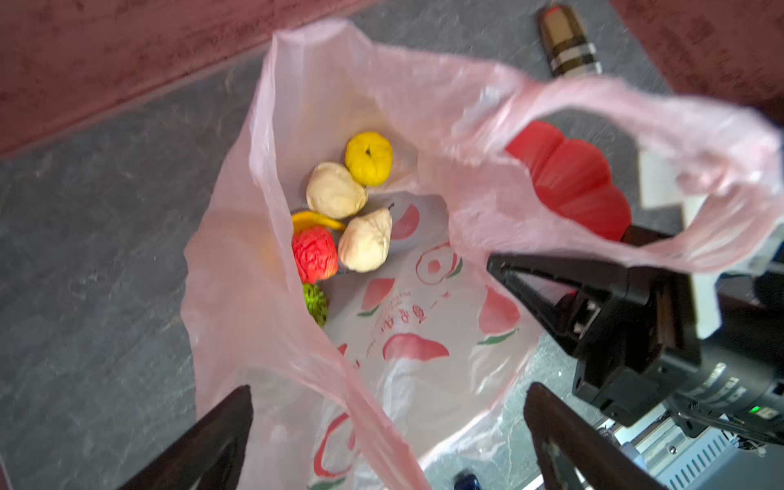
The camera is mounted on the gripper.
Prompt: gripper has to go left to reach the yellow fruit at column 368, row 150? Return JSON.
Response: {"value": true}

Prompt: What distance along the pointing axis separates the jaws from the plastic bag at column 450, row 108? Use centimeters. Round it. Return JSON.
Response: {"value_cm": 7}

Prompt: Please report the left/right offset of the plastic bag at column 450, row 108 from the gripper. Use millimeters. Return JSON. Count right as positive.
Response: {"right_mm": 26}

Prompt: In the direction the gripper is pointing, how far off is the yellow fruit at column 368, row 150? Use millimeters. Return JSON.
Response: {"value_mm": 347}

